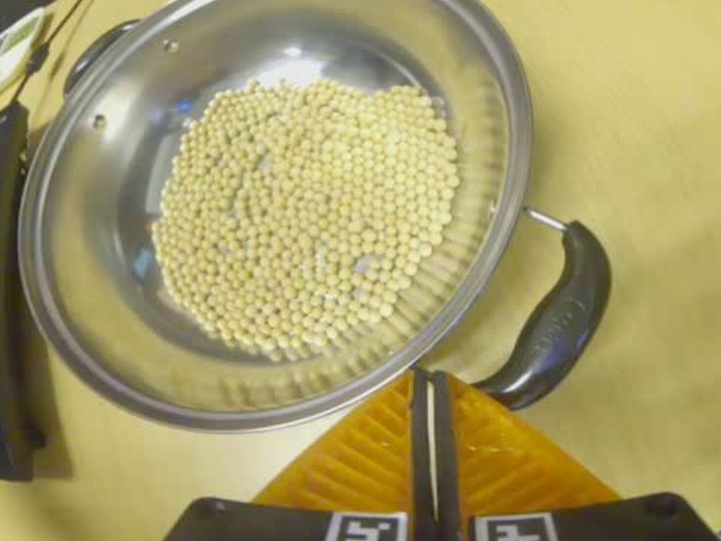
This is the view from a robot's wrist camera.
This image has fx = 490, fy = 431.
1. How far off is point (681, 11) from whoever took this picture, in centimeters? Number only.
22.9
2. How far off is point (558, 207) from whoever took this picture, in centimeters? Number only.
22.4
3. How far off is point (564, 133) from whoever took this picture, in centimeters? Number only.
23.3
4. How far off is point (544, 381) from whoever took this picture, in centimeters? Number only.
15.6
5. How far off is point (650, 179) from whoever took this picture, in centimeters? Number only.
21.2
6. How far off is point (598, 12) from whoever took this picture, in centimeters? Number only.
24.7
